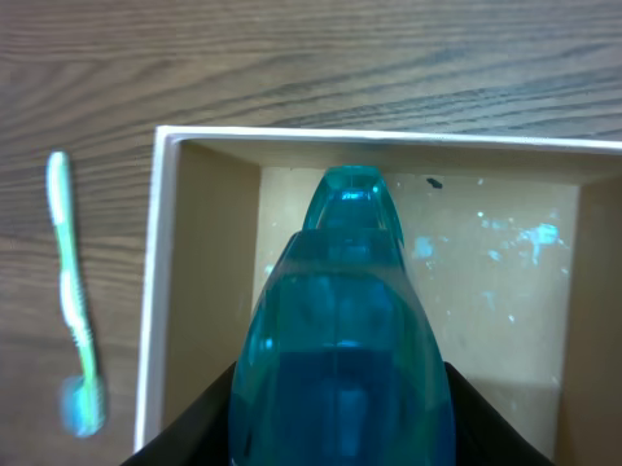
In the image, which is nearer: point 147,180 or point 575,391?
point 575,391

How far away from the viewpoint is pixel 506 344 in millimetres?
227

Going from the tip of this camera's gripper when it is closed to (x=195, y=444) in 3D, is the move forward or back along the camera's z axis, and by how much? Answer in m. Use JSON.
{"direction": "back", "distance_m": 0.033}

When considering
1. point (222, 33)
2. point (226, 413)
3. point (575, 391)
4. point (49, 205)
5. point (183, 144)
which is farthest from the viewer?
point (49, 205)

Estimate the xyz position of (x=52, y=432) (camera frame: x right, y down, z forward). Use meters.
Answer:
(-0.181, 0.141, 0.306)

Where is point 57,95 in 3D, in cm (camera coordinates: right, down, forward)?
(-17.6, -9.7, 30.3)

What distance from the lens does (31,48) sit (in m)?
0.31

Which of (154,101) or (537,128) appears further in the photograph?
(154,101)

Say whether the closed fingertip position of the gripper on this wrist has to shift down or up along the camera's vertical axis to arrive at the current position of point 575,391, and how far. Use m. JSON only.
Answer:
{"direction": "down", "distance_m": 0.049}

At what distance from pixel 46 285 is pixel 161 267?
188mm

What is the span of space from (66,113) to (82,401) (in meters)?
0.20

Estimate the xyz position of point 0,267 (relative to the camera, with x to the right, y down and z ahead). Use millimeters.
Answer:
(-223, 25, 316)

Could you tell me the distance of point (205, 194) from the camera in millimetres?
194

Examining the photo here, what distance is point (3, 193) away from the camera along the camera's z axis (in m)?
0.32

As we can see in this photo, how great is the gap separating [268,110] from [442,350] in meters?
0.18

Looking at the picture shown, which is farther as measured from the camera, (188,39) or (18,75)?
(18,75)

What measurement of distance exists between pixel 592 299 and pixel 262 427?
198 mm

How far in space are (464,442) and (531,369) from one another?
193mm

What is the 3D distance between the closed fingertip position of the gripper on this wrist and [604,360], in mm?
155

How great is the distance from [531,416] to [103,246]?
0.29 meters

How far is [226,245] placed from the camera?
22.0 cm

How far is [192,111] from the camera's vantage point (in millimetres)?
276

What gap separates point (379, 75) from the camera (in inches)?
9.65

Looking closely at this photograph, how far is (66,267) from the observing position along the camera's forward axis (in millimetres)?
296

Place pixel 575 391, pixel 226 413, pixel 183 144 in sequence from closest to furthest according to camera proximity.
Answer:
pixel 226 413 < pixel 183 144 < pixel 575 391

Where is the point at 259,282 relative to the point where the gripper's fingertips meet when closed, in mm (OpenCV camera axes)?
(-37, -4, 167)

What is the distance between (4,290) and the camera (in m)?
0.32
